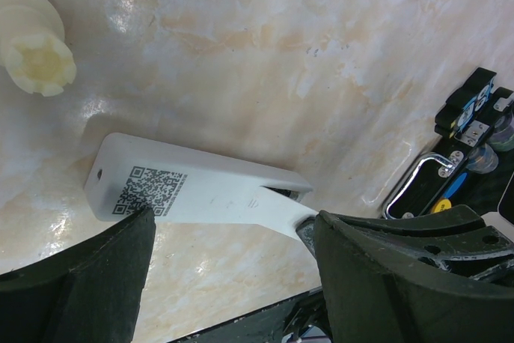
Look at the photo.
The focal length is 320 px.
The QR code lies roughly 3.7 centimeters from the fingertips.
Seen from the wrist camera, the chrome handle at [431, 156] is offset from the fingertips by 24.5 centimeters right.
The approach depth from the fingertips to the chrome handle at [431, 156] is about 18.9 centimeters.
